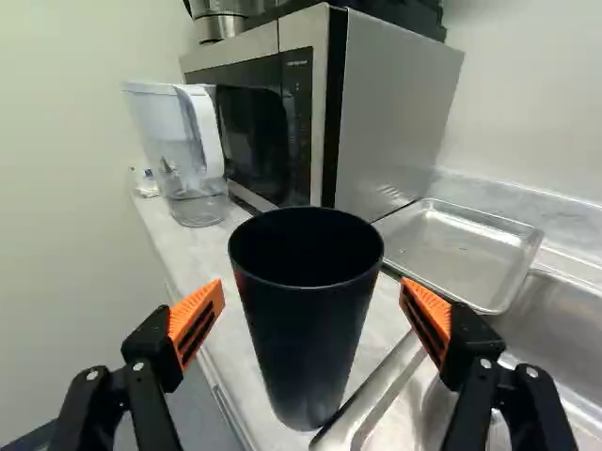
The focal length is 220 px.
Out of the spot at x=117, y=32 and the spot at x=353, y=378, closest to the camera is the spot at x=353, y=378.
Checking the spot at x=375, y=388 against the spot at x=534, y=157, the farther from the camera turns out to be the spot at x=534, y=157.
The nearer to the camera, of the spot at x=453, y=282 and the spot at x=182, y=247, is the spot at x=453, y=282.
